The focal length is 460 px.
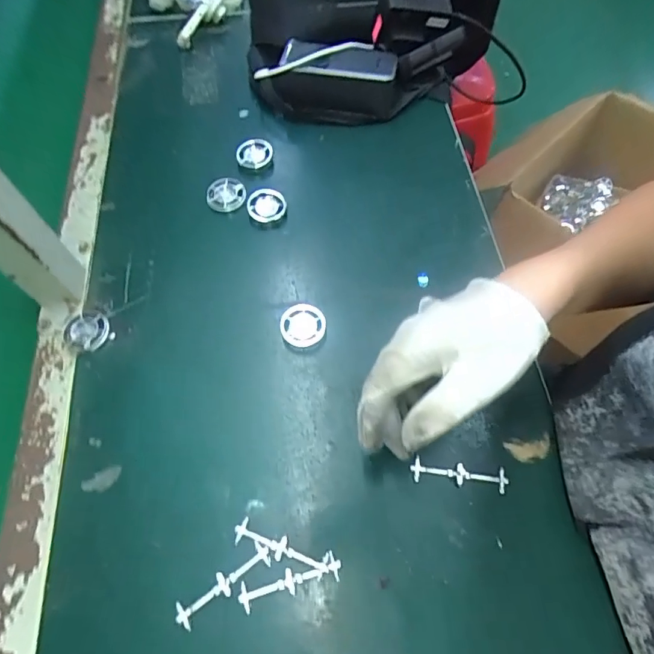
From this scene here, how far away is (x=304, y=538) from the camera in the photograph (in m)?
0.34

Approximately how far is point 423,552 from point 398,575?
24 mm

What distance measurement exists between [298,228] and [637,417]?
33.0 cm

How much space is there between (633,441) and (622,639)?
0.14 meters

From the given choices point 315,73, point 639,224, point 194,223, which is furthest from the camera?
point 315,73

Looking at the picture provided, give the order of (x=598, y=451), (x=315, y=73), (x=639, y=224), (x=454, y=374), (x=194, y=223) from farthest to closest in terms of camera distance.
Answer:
(x=315, y=73)
(x=194, y=223)
(x=639, y=224)
(x=598, y=451)
(x=454, y=374)

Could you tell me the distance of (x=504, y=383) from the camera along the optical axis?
282 millimetres

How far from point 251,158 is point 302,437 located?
1.024ft

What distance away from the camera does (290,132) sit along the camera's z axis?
22.10 inches

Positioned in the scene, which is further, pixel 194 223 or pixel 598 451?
pixel 194 223

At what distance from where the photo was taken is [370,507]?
347mm

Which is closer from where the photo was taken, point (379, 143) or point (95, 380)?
point (95, 380)

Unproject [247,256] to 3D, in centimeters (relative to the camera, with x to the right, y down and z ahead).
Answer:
(-7.8, -6.9, 45.6)

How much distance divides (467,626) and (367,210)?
38.1 cm

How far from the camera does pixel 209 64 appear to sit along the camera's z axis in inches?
24.40

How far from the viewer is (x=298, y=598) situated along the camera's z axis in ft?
1.05

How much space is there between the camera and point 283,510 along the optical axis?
13.62 inches

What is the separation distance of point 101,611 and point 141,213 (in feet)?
1.16

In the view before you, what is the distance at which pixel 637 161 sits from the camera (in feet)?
4.06

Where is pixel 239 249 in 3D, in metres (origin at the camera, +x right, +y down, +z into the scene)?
(-0.086, -0.077, 0.460)

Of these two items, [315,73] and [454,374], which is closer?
[454,374]

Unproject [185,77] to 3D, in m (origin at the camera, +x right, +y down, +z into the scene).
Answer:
(-0.185, -0.326, 0.607)

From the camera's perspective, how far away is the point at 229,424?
38.4 centimetres
